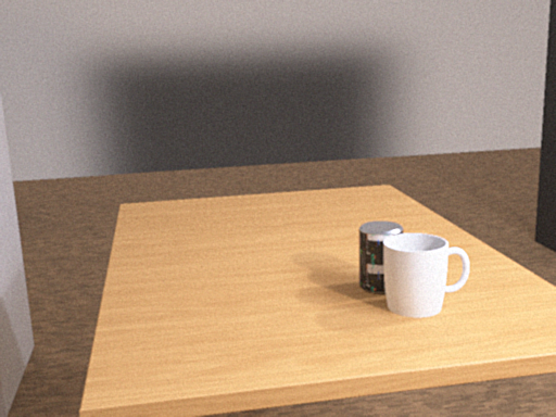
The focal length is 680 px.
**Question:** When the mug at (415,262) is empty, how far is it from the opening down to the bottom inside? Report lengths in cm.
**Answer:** 10.2

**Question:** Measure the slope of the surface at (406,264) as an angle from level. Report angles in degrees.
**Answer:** 89

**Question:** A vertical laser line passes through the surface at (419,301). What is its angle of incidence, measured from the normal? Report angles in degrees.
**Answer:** 83

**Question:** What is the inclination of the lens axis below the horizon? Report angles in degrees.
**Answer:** 14

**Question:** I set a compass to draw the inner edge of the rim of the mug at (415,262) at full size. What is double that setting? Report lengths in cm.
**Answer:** 9.3

